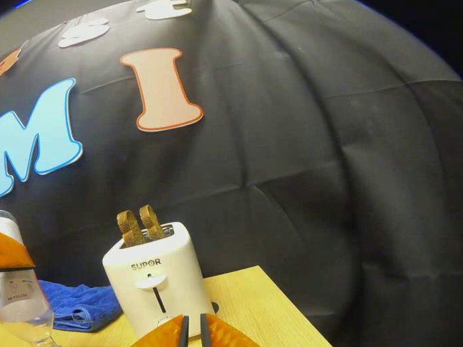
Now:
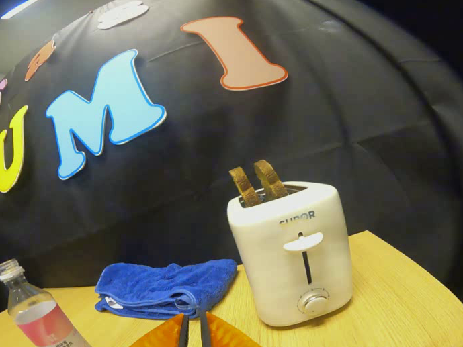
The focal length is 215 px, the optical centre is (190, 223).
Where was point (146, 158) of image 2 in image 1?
[62, 189]
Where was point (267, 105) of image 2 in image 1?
[174, 147]
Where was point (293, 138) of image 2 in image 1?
[191, 179]
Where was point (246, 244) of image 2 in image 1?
[113, 279]
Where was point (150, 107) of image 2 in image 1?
[70, 143]
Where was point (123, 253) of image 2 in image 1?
[40, 272]
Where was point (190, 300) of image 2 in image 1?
[85, 316]
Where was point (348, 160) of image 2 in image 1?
[244, 200]
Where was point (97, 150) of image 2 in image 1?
[23, 177]
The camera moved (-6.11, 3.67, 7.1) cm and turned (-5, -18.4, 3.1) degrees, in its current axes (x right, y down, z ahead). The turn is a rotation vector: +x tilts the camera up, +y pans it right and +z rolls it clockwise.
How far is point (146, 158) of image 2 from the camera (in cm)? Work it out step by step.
Same point in image 1: (62, 189)
Lens distortion: too large to triangulate
Depth ≈ 42.8 cm
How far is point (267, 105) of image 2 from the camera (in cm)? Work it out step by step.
Same point in image 1: (174, 147)
Lens distortion: too large to triangulate
Depth ≈ 35.4 cm
